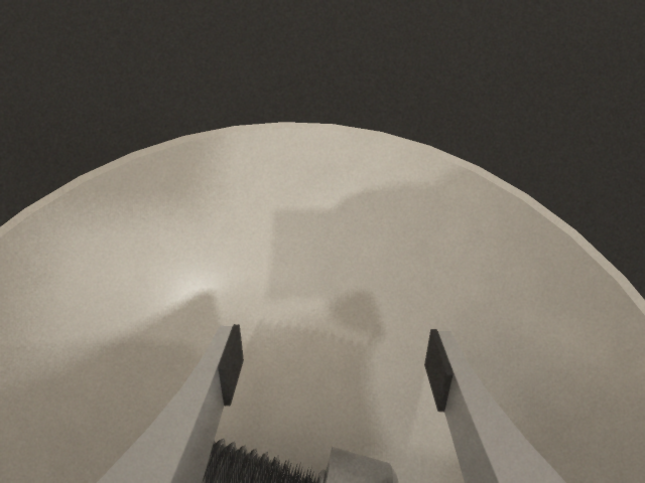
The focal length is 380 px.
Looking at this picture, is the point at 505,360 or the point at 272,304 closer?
the point at 505,360

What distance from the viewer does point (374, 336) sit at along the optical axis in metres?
0.14

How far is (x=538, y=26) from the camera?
262 millimetres

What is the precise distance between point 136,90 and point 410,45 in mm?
170

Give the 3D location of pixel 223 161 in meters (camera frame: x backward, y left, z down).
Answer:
(-0.126, 0.033, -0.027)

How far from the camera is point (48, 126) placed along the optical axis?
0.20 meters

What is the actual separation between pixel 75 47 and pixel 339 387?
257 millimetres

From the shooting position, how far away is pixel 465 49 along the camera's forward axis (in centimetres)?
24.5

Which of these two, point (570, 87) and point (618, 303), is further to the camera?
point (570, 87)

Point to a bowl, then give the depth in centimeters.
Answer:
(310, 307), 14.2 centimeters

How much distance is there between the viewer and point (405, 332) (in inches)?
5.34

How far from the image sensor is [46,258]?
109 millimetres

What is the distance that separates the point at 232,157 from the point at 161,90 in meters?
0.12

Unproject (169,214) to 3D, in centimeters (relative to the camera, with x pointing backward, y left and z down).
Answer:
(-12.8, 5.1, -0.9)

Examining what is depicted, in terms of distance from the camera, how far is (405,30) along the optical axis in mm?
255

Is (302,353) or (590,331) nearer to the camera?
(590,331)

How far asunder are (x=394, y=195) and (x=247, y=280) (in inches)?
2.42

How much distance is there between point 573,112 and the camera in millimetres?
215
